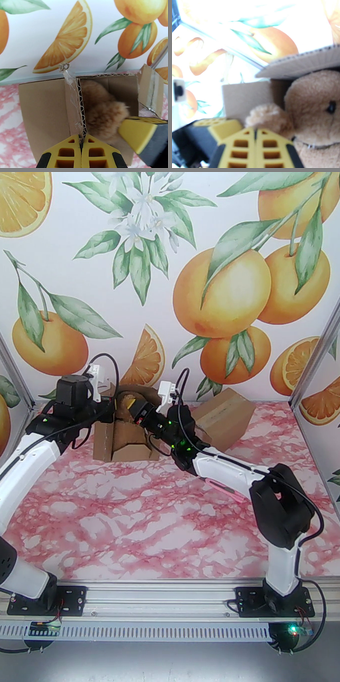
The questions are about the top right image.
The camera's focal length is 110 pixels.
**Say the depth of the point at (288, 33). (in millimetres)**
371 mm

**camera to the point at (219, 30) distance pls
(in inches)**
21.0 in

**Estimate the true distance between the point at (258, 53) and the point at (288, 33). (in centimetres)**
24.2 cm

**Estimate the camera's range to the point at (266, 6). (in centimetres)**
29.9 cm

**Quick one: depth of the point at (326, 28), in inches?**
10.3 in

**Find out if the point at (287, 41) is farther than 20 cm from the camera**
yes

